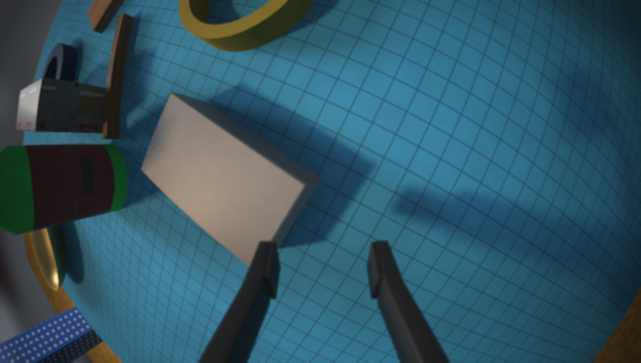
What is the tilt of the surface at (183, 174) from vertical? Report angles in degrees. approx. 90 deg
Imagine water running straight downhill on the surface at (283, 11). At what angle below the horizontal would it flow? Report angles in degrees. approx. 89 deg
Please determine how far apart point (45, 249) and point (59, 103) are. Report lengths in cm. approx. 32.0 cm
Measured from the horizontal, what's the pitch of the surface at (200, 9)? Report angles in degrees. approx. 90 deg
